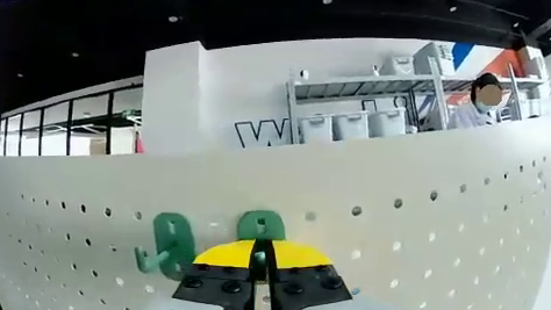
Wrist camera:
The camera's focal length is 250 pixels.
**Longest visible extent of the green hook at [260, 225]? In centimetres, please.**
Around 2.4 centimeters

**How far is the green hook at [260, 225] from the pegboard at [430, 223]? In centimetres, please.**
Around 10.1 centimeters

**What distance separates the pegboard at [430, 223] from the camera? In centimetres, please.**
Around 11.1 centimeters

